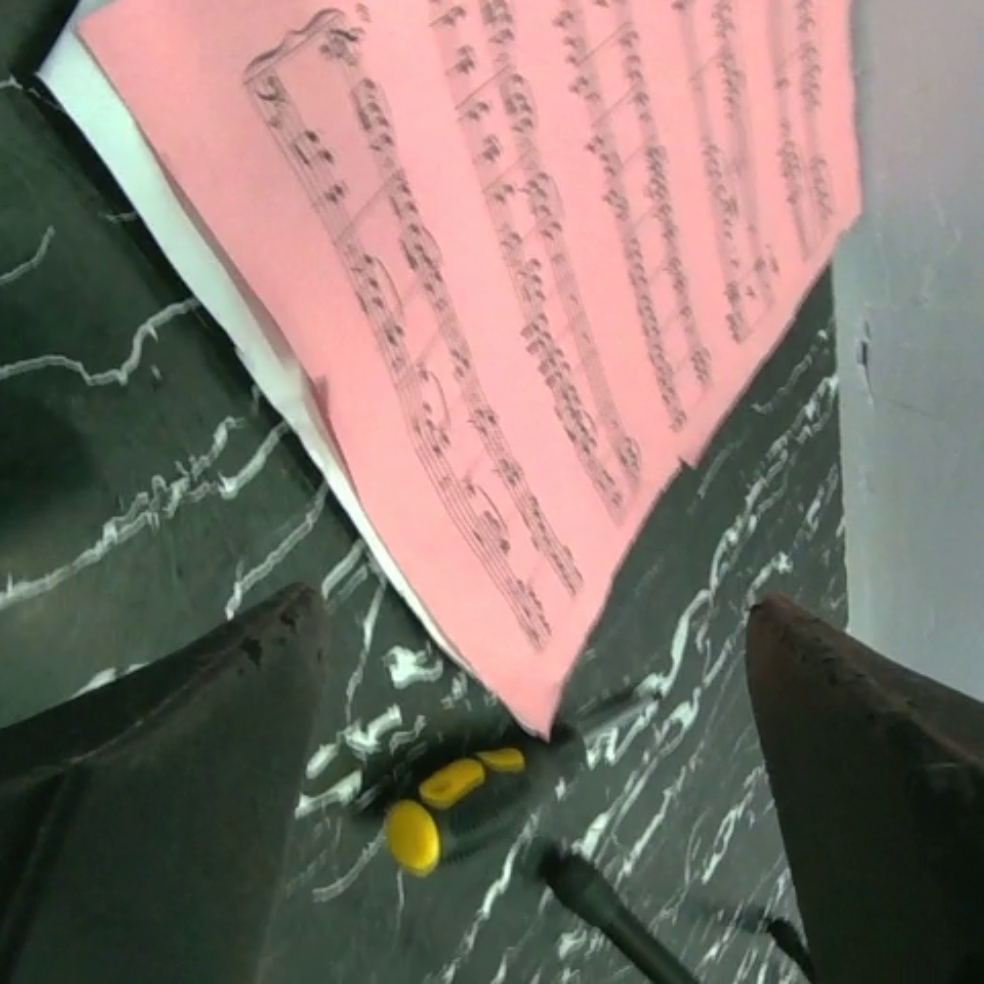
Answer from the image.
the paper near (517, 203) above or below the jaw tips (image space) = Above.
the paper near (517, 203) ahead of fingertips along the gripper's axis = 0.12 metres.
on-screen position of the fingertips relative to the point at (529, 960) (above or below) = Above.
